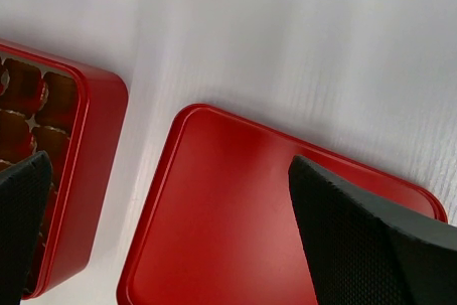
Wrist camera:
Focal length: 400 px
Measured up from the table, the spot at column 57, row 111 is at 47 mm.
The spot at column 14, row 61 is 49 mm above the table.
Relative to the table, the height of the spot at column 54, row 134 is 48 mm.
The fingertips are 145 mm off the table.
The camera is 280 mm above the table.
